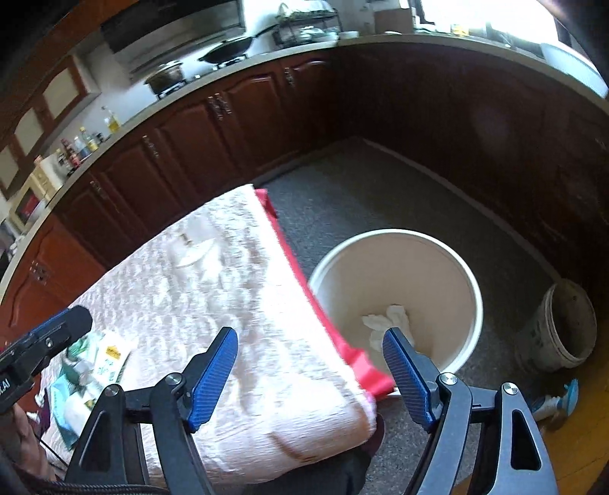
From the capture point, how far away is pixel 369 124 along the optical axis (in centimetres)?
127.9

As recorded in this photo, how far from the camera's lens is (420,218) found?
99.0 centimetres

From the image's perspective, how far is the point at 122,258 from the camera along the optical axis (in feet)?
4.029

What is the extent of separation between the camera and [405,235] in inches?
14.97

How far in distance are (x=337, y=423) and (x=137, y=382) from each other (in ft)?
0.916

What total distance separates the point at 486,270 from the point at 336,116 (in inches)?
50.69

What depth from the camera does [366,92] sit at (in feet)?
3.540

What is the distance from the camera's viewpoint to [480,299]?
282 mm

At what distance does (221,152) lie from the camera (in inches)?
45.86

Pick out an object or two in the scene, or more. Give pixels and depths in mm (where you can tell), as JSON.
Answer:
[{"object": "dirty bucket", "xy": [563, 324]}, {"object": "spray bottle", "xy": [555, 403]}, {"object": "crumpled tissue", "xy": [388, 322]}, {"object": "white bin", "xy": [396, 236], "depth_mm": 388}]

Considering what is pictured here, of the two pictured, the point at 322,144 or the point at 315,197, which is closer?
the point at 315,197

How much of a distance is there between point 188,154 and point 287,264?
1194 millimetres

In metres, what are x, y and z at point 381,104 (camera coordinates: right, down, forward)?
(0.432, -0.958, 1.055)

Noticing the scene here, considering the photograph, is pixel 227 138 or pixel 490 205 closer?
pixel 490 205

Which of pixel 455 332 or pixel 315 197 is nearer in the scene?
pixel 455 332

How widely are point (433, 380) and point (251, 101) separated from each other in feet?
4.633

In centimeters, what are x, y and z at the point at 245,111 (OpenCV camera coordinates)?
(-33.7, -88.5, 105.9)

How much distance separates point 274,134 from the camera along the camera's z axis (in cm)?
124.2
